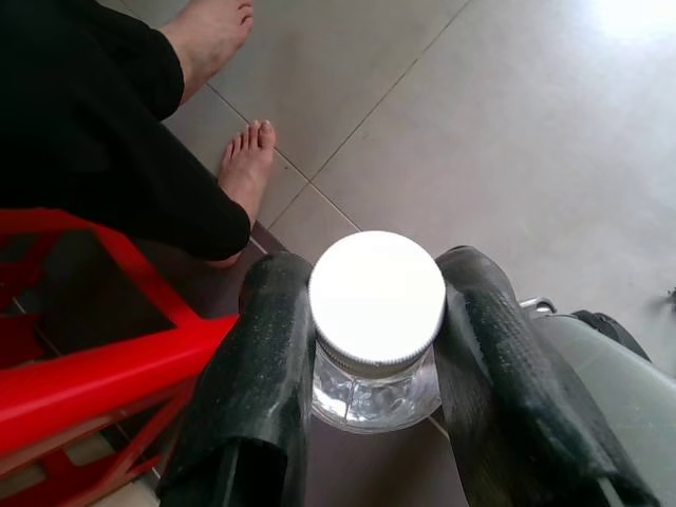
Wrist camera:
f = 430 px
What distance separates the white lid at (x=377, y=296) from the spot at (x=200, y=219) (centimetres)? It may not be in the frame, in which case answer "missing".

38.5cm

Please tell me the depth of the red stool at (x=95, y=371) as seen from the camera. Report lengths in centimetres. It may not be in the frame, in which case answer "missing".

40.1cm

